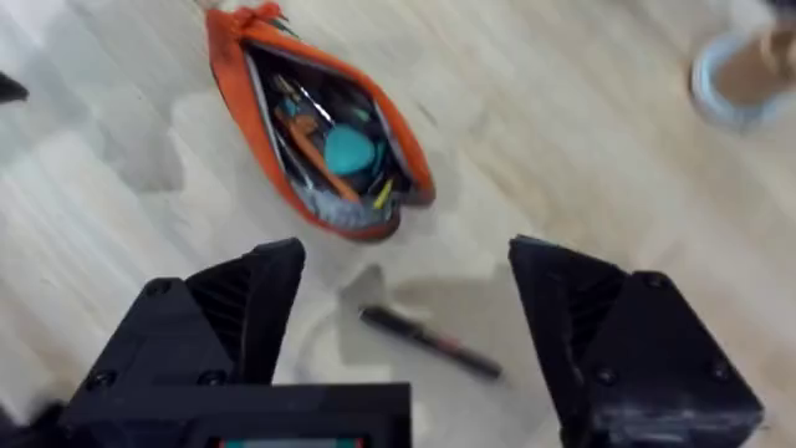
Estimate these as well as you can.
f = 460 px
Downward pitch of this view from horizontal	85 degrees
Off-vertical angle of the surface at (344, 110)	83 degrees
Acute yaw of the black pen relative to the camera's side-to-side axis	24 degrees
